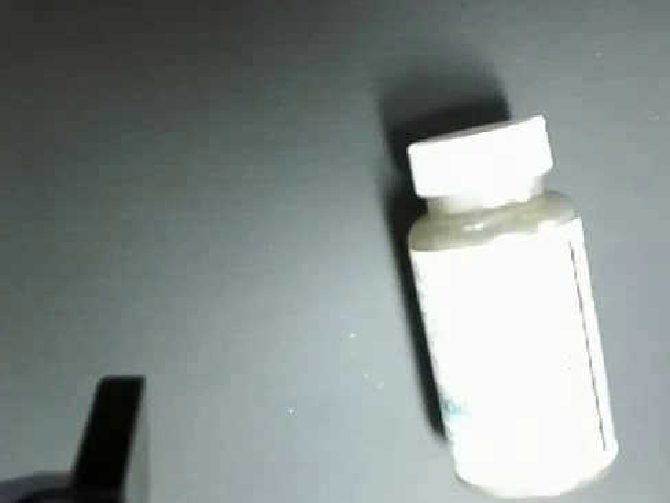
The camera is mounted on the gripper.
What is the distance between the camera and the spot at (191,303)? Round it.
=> 33cm
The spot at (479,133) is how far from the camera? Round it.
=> 30cm
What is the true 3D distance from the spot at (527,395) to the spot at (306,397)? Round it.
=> 8cm
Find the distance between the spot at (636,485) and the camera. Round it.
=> 36cm
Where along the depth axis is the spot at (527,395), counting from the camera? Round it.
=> 30cm
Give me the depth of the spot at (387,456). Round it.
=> 35cm
